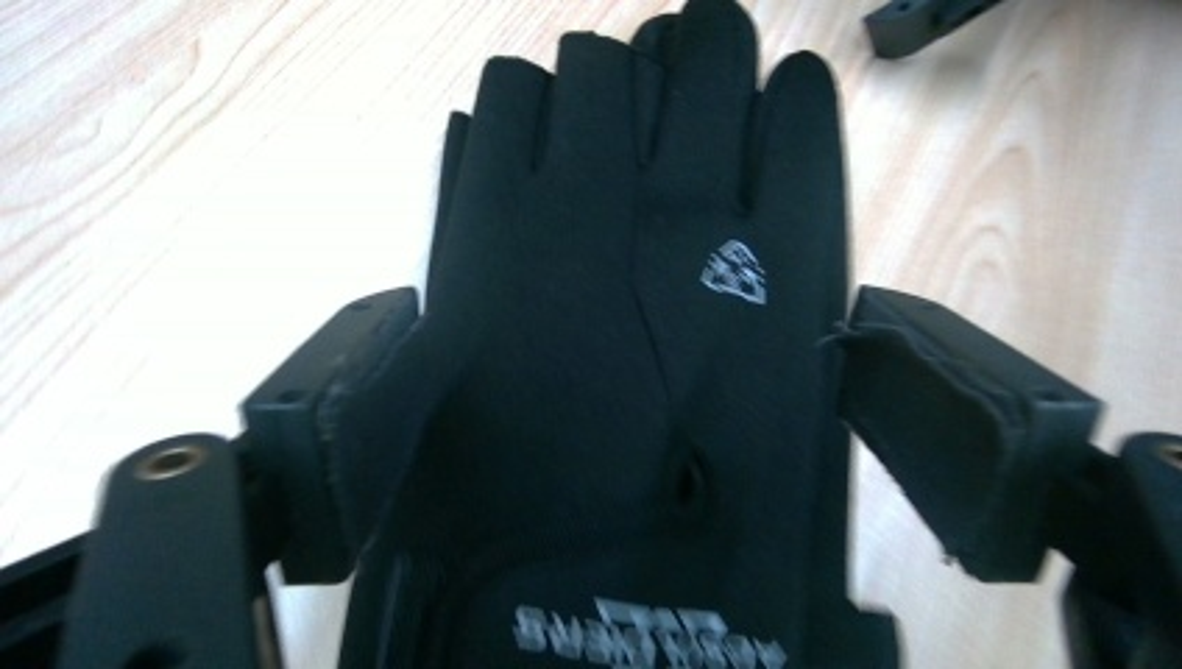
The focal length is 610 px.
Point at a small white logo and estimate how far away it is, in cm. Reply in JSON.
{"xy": [731, 271], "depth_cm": 15.9}
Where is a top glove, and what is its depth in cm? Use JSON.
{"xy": [628, 280], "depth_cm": 15.4}
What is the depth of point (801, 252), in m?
0.16
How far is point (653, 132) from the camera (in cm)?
17.8
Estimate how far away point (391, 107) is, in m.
0.18
